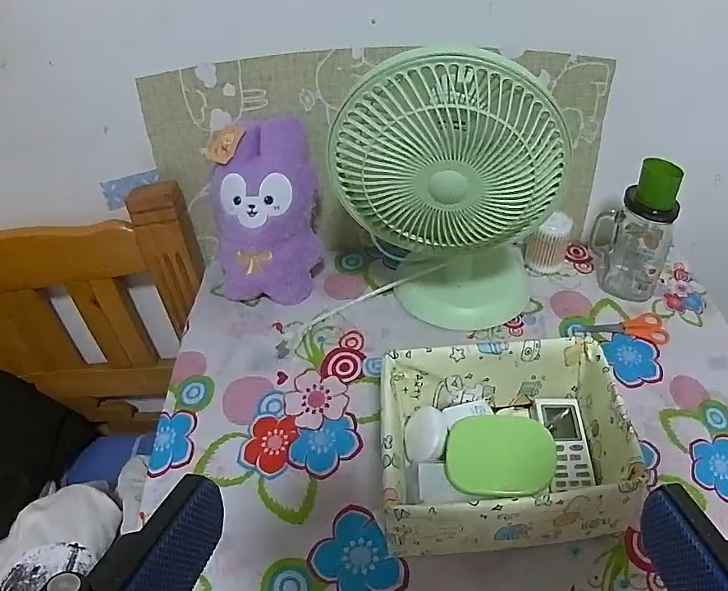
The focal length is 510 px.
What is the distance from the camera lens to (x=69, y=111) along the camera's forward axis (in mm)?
557

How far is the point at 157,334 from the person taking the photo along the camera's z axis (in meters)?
0.802

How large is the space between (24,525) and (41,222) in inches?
17.58

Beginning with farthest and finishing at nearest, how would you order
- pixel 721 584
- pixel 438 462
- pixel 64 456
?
pixel 64 456 > pixel 438 462 > pixel 721 584

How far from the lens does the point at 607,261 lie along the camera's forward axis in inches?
23.33

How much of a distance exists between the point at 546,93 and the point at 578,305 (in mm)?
318

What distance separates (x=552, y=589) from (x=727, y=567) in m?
0.355

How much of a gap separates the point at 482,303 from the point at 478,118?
26.6 centimetres

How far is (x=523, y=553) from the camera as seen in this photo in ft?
1.213

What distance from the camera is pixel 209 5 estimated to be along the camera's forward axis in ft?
1.614

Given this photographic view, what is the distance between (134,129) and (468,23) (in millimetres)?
431

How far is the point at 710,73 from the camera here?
522mm

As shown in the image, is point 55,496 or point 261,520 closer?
point 261,520

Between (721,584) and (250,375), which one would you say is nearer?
(721,584)

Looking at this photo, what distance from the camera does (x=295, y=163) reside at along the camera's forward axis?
1.889 ft

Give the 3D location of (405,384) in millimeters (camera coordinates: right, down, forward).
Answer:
(37, 81, 450)

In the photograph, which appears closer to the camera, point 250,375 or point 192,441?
point 192,441

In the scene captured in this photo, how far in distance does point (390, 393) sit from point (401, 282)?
24.7 centimetres

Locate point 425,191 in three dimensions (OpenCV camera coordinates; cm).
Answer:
(5.1, -9.0, 42.4)

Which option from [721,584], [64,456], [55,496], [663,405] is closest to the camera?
[721,584]

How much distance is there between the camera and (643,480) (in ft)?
1.006

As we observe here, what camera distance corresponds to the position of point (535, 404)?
0.443 m

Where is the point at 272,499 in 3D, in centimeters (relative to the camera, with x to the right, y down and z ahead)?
(-8.8, 18.5, 43.2)
